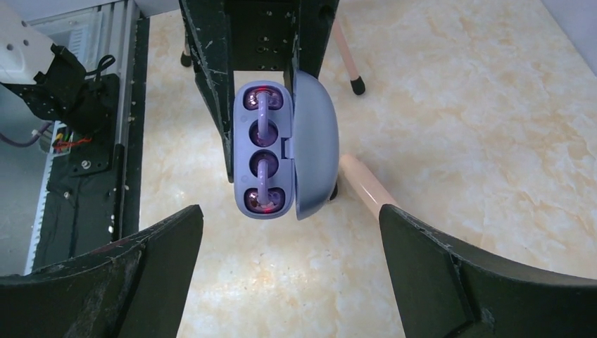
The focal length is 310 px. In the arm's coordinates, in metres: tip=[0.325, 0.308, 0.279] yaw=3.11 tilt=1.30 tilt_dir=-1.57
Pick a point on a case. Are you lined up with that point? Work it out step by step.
Case: at (313, 141)
Where the gripper would land if lowered straight down: (290, 213)
Error right in the image: about 0.013 m
Error up in the image: about 0.019 m
Image right, in the arm's axes = (cos(yaw), sin(yaw)) = (cos(3.11), sin(3.11)) = (-1.000, 0.032)
Image up, in the arm's axes = (-sin(yaw), cos(yaw)) = (-0.032, -1.000)
Move = error right * image right + error up * image up = 0.013 * (-1.000, 0.032) + 0.019 * (-0.032, -1.000) = (-0.014, -0.019) m
Goal = tip + move = (0.325, 0.308) + (-0.014, -0.019) = (0.311, 0.289) m
Distance to move = sqrt((-0.014)^2 + (-0.019)^2) = 0.024 m
Lined up (within 0.02 m)? 0.024 >= 0.02, so no
